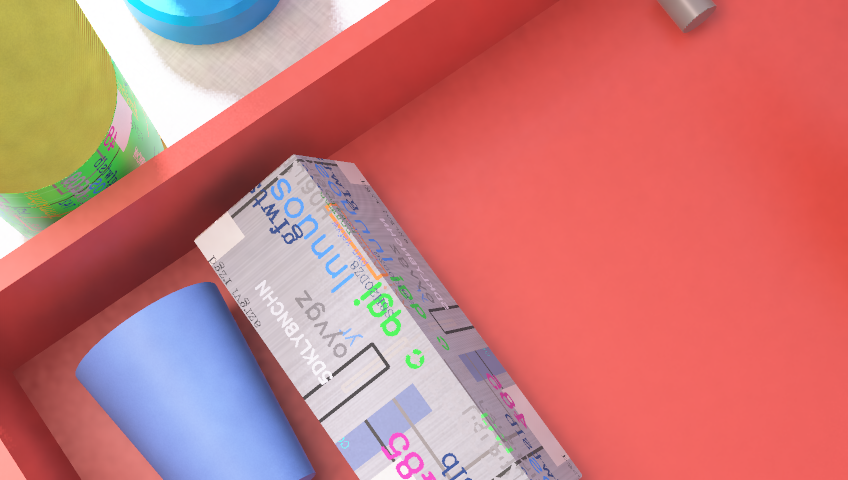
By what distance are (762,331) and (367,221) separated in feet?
0.72

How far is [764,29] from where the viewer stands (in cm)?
76.9

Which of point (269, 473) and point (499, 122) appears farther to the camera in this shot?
point (499, 122)

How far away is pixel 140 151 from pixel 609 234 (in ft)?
0.83

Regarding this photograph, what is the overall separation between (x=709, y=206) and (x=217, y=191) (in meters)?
0.26

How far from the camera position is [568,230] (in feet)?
2.44

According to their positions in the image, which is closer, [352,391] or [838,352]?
[352,391]

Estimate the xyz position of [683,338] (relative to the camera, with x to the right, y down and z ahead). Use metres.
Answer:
(0.137, 0.052, 0.729)

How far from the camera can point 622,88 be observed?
76.1 cm

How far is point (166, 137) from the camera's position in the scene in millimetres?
759

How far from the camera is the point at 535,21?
2.527 feet

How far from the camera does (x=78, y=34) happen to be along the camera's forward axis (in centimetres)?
53.5

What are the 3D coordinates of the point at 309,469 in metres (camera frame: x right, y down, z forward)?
(-0.055, 0.110, 0.664)

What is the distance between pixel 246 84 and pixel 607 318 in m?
0.24

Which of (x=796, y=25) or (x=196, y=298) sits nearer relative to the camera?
(x=196, y=298)

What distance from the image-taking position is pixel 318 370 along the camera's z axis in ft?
2.13

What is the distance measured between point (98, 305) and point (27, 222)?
0.300 ft

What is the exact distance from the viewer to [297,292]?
2.136ft

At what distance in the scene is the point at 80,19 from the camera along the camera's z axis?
1.780 feet

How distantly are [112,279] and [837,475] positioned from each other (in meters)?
0.38

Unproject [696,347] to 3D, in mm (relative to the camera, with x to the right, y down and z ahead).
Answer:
(143, 57, 728)
